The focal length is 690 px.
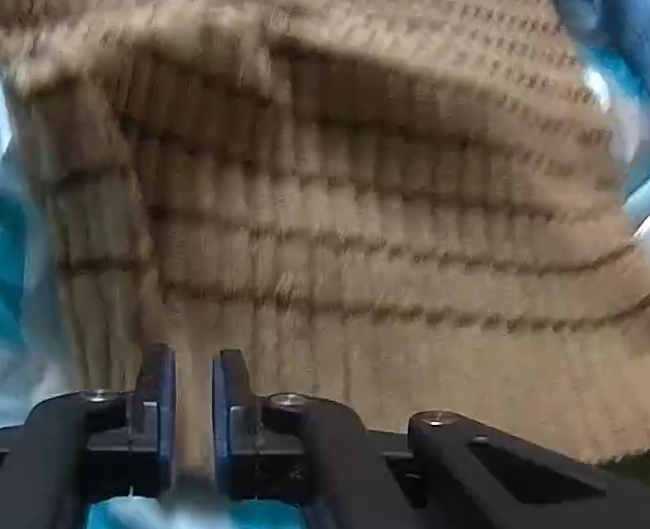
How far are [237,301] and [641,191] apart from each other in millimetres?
271

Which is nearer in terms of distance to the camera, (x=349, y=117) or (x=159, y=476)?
(x=159, y=476)

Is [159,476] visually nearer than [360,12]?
Yes

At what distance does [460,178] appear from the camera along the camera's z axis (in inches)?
11.78

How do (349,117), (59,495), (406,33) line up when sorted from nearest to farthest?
(59,495)
(349,117)
(406,33)

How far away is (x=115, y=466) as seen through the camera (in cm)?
9.5

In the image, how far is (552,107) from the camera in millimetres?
347

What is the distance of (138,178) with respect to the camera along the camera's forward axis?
22.4 centimetres

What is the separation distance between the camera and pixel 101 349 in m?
0.20

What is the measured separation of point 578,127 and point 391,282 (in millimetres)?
165

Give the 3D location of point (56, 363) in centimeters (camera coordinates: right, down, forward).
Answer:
(-8.2, 3.2, 20.1)

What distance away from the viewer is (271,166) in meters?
0.26

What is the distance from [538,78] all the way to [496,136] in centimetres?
6.8

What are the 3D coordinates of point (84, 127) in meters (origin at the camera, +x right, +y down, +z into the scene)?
(-0.073, -0.042, 0.200)

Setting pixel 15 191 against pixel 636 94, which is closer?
pixel 15 191

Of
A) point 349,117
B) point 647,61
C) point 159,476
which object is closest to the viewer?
point 159,476

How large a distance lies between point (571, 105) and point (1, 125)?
28.9 cm

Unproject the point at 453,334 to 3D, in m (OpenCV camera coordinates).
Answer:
(0.051, 0.028, 0.269)

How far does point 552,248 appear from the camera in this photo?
310mm

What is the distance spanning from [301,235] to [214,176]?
3.8cm

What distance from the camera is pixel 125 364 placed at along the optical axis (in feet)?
0.67

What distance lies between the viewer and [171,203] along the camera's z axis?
0.754 ft

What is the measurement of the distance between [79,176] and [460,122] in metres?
0.17
